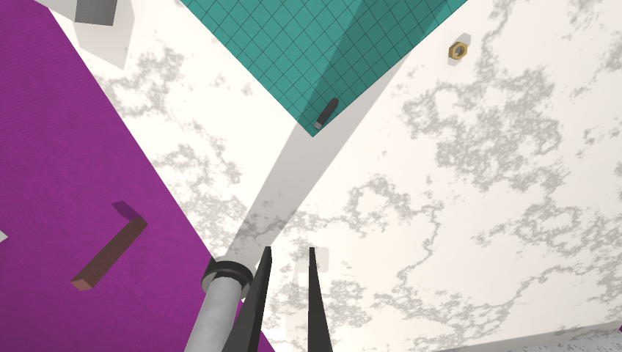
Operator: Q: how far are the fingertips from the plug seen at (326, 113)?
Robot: That's about 20.7 cm.
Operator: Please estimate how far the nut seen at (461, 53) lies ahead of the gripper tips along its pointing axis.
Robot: I'd say 21.1 cm.
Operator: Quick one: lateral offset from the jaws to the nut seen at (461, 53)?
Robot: Something like 18.2 cm to the right.
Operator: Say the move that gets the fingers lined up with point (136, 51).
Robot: Slide 18.3 cm to the left and 9.2 cm up.
